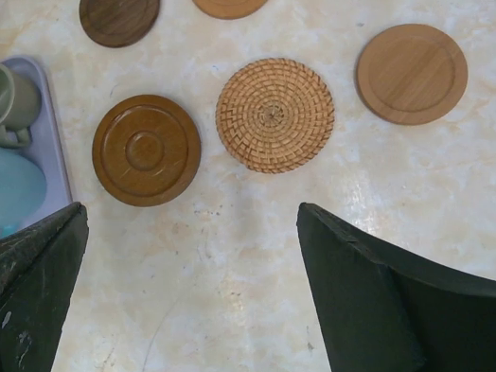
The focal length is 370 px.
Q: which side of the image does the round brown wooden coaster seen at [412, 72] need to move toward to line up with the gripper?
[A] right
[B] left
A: B
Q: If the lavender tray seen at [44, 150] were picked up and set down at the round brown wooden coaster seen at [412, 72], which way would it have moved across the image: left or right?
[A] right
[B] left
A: A
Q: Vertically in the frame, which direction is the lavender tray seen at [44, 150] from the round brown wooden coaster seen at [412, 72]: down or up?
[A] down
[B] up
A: A
